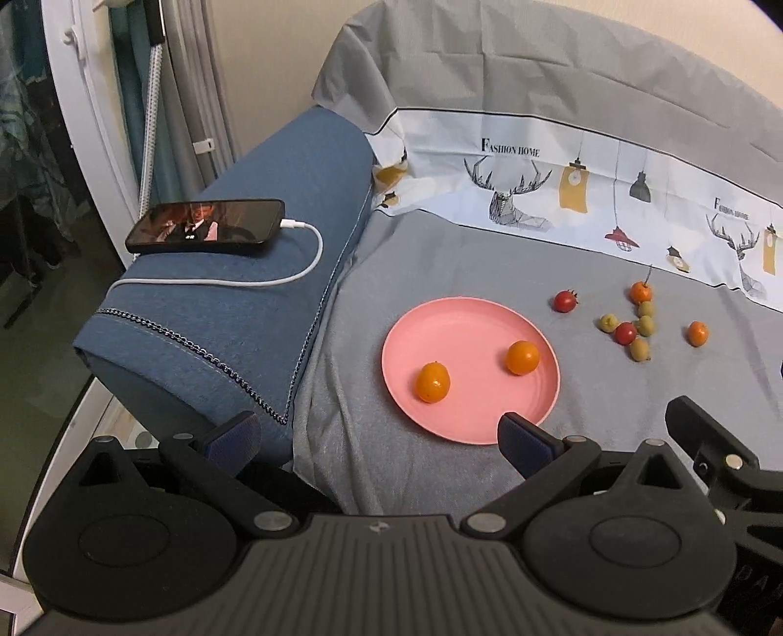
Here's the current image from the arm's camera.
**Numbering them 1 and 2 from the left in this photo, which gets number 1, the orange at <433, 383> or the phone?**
the phone

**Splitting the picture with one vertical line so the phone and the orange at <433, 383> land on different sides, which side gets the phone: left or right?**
left

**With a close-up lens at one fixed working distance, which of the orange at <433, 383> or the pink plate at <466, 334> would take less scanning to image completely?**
the orange

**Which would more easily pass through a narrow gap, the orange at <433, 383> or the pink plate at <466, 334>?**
the orange

